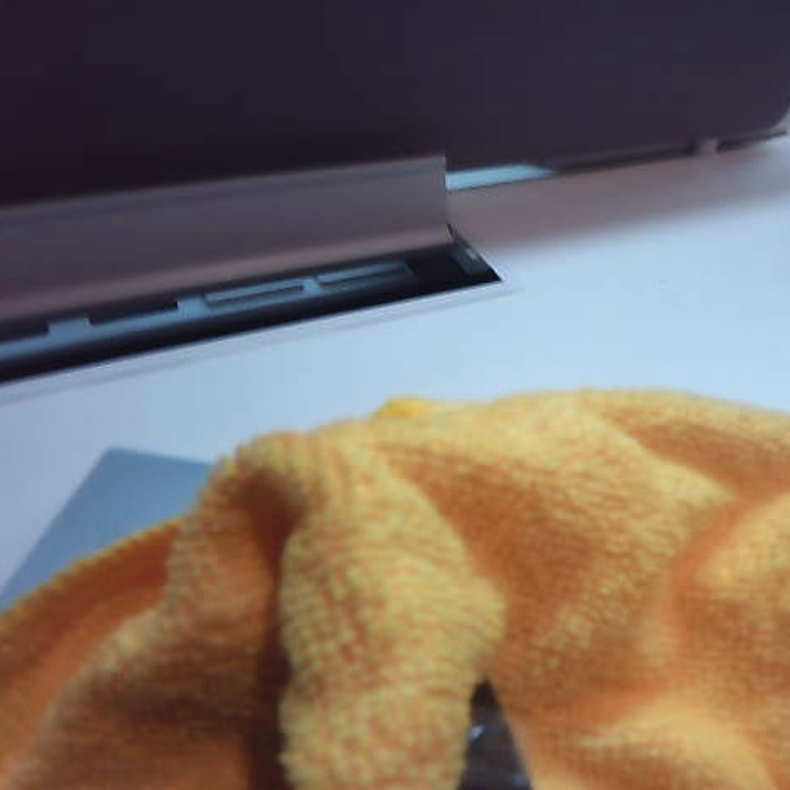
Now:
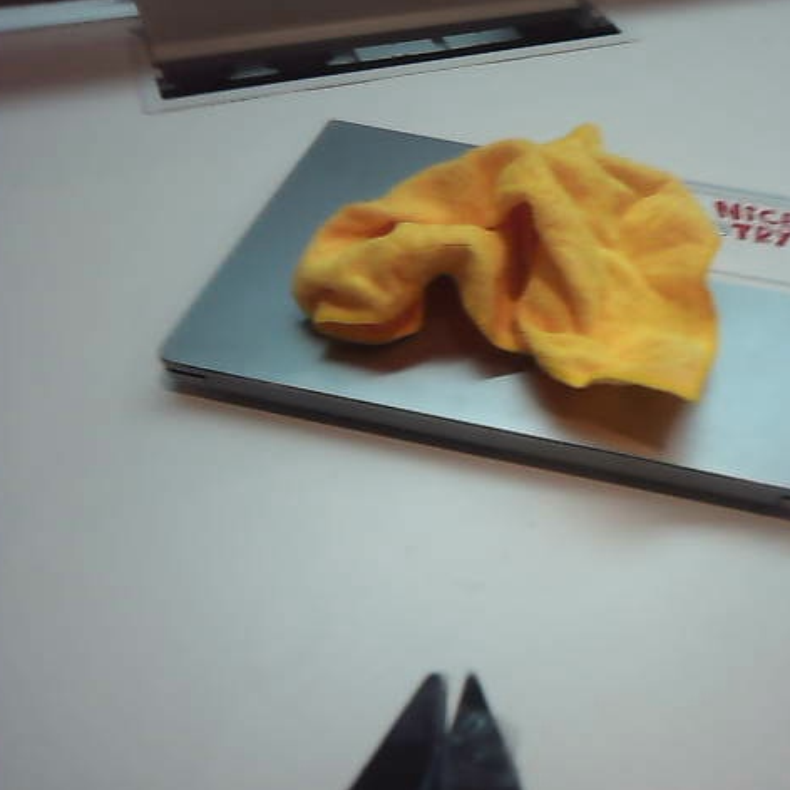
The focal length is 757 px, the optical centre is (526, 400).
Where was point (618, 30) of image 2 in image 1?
[494, 278]
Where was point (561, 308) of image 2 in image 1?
out of view
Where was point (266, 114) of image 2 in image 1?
[27, 423]
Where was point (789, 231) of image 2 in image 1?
hidden
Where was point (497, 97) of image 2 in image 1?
[347, 380]
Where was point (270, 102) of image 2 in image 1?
[36, 403]
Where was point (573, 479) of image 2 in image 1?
out of view
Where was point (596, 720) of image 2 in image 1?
out of view
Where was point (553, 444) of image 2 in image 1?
out of view
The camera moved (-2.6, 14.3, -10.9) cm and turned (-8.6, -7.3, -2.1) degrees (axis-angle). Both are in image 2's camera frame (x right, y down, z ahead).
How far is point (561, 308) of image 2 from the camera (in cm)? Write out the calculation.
Same point in image 1: out of view, so can't triangulate
Depth by eye ≈ 35.2 cm
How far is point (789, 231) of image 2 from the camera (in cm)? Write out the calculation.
Same point in image 1: hidden, so can't triangulate
Depth by eye ≈ 45.0 cm
